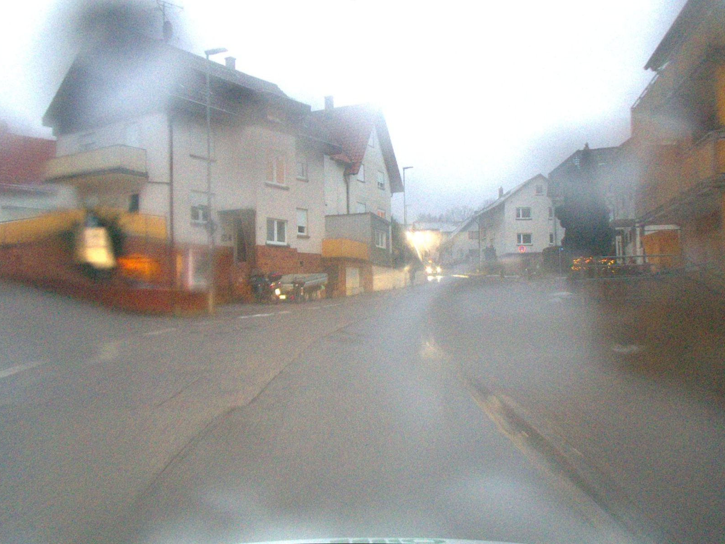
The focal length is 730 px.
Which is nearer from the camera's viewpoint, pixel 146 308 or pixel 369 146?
pixel 146 308

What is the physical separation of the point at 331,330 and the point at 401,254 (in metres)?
34.7

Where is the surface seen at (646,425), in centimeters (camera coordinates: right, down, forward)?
(258, 133, 672)

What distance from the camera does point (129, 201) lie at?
3189 cm

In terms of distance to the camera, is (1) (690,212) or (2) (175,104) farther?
(2) (175,104)

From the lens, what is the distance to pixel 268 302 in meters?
29.6

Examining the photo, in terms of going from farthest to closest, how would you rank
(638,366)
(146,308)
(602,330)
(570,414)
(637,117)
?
(637,117), (146,308), (602,330), (638,366), (570,414)

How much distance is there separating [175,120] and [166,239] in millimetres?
4824

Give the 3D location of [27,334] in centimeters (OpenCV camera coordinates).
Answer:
(-682, 122, 1480)

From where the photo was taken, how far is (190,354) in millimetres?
12049

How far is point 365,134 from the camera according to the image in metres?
52.6

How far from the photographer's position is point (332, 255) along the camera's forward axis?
4344cm

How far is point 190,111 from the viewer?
31068 mm

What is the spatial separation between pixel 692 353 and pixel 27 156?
51.6 meters

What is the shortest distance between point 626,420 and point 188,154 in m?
27.1

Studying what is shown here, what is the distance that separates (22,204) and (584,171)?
36480mm

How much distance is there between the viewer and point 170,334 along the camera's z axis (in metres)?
15.6

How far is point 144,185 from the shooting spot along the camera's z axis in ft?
102

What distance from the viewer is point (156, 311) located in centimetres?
2153

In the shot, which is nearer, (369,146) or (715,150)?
(715,150)

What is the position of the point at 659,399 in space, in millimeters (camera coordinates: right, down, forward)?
(3124, 1276, 7744)

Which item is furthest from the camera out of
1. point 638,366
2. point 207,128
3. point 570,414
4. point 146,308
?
point 207,128

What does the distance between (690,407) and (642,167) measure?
20270 mm
